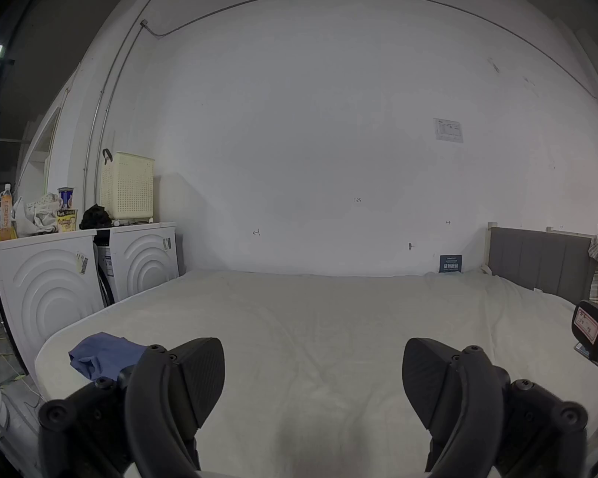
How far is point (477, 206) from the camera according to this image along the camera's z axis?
1.08 meters

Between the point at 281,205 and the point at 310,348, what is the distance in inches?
38.25

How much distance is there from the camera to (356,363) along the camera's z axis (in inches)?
16.99

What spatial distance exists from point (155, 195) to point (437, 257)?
2205 millimetres

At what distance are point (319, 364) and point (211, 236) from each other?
1243 millimetres

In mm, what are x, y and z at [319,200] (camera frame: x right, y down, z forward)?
(127, -240, 1278)

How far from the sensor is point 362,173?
1217mm

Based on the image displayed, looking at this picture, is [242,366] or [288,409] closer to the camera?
[288,409]

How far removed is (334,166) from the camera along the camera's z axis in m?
1.25

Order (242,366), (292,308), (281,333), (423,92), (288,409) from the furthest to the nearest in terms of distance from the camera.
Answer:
(423,92), (292,308), (281,333), (242,366), (288,409)

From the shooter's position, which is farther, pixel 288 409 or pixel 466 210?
pixel 466 210

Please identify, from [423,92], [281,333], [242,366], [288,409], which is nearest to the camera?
[288,409]

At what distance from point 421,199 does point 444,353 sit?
133.7 cm

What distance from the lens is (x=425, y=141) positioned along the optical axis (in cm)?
111.9

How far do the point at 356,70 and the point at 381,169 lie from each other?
0.77m

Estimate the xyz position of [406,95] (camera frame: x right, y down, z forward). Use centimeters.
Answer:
(72.1, -99.5, 110.4)

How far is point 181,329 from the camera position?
0.57 meters

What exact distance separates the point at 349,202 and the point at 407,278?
569 millimetres

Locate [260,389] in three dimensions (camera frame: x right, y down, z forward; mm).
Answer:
(-83, 309, 359)

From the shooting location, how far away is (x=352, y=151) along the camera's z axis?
3.993ft

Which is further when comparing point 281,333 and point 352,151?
point 352,151

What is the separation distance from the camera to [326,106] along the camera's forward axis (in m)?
1.22

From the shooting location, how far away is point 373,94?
1149mm
